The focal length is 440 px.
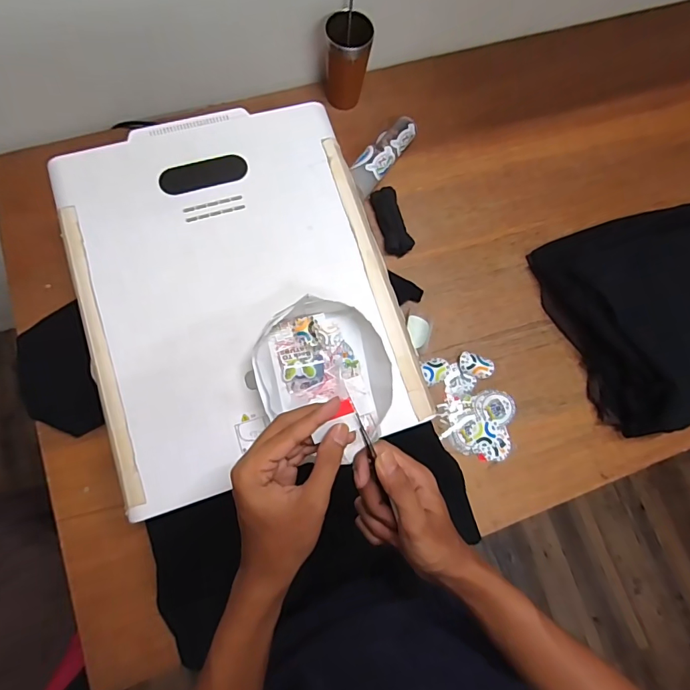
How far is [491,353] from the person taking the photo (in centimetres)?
77.8

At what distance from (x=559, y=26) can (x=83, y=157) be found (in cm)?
102.8

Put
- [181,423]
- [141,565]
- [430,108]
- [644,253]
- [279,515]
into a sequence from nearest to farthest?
[279,515] < [181,423] < [141,565] < [644,253] < [430,108]

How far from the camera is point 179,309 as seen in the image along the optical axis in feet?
1.891

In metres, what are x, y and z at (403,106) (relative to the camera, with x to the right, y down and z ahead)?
(0.121, -0.493, 0.906)

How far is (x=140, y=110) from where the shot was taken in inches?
34.64

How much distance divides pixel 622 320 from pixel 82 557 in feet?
2.943

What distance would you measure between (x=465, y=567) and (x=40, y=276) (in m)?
0.781

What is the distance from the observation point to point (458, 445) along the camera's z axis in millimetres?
729

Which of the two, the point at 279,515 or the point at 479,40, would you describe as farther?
the point at 479,40

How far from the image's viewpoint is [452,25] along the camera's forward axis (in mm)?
902

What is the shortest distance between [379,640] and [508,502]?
39.5 centimetres

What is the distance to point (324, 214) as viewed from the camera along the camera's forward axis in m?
0.619

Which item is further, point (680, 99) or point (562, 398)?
point (680, 99)

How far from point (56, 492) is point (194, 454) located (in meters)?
0.285

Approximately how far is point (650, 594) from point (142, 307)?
1.812 m

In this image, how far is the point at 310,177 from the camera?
2.064 ft

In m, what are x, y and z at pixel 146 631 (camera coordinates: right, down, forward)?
(-0.277, 0.400, 0.612)

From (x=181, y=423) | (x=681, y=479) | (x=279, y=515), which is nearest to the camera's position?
(x=279, y=515)

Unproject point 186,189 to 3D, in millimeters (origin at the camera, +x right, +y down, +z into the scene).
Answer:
(-222, -218, 614)

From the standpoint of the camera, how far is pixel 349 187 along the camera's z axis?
2.090 feet

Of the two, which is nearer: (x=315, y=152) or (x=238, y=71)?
(x=315, y=152)

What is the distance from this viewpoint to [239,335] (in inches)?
22.56
